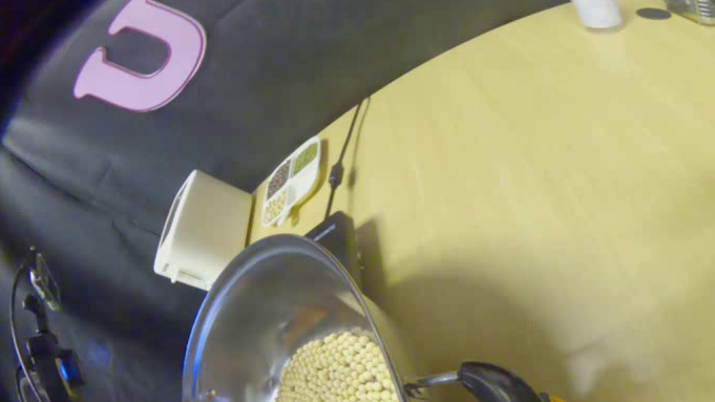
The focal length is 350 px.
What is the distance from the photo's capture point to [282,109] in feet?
2.004

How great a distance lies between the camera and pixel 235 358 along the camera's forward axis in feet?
0.900

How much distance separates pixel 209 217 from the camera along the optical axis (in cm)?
61.9

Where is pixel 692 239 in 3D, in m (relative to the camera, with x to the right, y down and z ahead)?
(0.227, 0.017, 0.147)

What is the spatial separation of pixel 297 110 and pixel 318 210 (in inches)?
9.53

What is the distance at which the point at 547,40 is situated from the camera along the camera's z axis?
391mm

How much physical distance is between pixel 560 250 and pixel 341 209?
0.307 m

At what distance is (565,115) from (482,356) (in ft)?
0.920

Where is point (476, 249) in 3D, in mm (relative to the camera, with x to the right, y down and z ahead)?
(106, 48, 284)

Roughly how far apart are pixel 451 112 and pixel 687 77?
0.295m

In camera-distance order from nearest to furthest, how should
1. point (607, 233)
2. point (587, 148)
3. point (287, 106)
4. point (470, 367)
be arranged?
point (470, 367) < point (607, 233) < point (587, 148) < point (287, 106)

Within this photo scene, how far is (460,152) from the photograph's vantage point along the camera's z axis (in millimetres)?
367

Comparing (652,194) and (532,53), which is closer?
(652,194)

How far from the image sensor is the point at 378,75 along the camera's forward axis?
577 millimetres

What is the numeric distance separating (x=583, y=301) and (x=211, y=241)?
596mm

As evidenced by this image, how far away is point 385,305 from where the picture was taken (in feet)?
1.077

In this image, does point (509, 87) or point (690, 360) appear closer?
point (690, 360)

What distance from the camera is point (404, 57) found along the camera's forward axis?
0.550m

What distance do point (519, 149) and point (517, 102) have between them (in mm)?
88

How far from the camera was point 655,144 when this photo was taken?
0.673 feet

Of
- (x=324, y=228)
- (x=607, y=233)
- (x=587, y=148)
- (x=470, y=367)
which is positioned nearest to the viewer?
(x=470, y=367)

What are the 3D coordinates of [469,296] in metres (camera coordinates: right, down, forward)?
(0.094, 0.092, 0.263)
